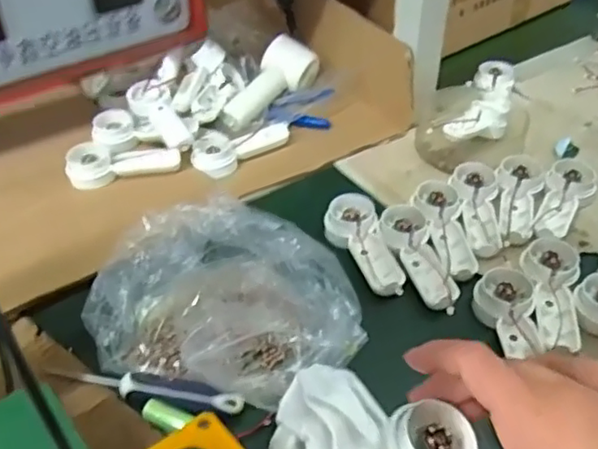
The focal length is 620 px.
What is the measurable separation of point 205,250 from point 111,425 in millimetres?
164

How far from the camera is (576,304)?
19.34 inches

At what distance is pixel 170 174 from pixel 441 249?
0.921ft

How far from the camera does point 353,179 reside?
0.66m

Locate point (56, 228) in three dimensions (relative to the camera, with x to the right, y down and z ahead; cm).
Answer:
(-21.9, 0.3, 55.8)

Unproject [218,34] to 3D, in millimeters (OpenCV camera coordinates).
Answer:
(-109, -256, 835)

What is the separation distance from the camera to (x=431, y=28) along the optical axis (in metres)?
0.64

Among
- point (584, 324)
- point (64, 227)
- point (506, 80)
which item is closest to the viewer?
point (584, 324)

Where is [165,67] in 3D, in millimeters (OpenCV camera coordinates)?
(-147, -172, 678)

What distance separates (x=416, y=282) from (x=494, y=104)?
0.28m

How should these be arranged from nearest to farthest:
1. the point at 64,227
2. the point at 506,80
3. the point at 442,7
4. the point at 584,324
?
the point at 584,324 → the point at 64,227 → the point at 442,7 → the point at 506,80

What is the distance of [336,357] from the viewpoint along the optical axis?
0.45 metres

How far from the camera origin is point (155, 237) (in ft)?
1.74

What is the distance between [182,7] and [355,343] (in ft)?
1.06

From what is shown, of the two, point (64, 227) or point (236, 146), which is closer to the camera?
point (64, 227)

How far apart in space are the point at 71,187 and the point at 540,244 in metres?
0.44

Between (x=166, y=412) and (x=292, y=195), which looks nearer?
(x=166, y=412)

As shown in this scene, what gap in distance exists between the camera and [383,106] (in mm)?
732

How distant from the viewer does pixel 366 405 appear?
16.13 inches

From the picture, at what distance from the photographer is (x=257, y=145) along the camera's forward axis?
0.68m

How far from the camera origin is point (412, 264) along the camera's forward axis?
0.54 m

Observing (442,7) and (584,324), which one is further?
(442,7)

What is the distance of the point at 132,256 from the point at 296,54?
362 mm
